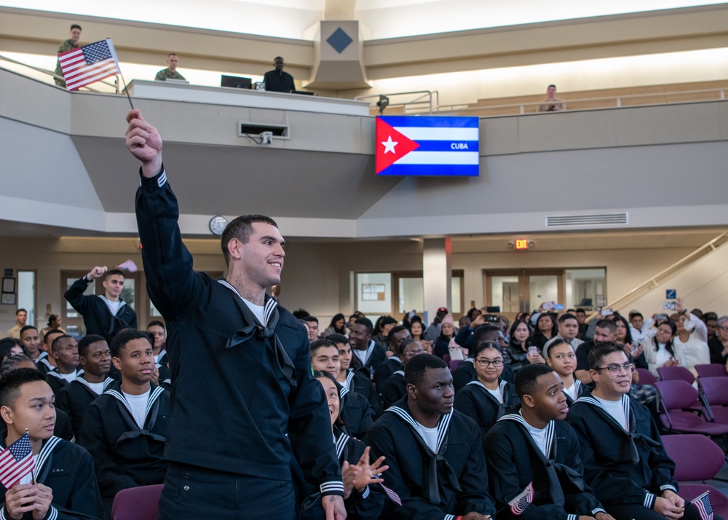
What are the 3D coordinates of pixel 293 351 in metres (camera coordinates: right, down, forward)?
(-0.26, 0.33, 2.47)

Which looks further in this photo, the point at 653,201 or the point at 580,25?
the point at 580,25

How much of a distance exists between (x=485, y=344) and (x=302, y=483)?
2.88 m

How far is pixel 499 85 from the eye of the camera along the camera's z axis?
18.3 meters

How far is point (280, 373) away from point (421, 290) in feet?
52.8

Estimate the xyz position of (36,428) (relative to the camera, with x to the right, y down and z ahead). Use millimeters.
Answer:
(-1546, 796, 3193)

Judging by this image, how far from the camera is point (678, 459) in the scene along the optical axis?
14.3 ft

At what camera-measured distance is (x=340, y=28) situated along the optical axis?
57.6ft

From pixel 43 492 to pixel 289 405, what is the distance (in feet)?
3.99

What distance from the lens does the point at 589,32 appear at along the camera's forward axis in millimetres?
16672

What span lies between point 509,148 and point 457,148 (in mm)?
1071

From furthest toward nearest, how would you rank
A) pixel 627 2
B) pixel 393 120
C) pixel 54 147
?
pixel 627 2 > pixel 393 120 > pixel 54 147

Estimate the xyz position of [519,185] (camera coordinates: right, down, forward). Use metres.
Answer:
(3.19, -1.53, 13.87)

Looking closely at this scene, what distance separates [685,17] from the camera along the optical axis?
16062 mm

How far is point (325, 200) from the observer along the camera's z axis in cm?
1466

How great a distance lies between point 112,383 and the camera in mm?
4656

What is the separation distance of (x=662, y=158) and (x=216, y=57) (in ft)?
36.1

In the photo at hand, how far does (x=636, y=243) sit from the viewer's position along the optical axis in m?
16.5

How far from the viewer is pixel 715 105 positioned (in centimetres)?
1270

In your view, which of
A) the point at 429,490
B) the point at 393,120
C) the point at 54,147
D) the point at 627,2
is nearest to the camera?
the point at 429,490

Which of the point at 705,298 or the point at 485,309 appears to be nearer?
the point at 485,309

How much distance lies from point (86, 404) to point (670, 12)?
16155 mm
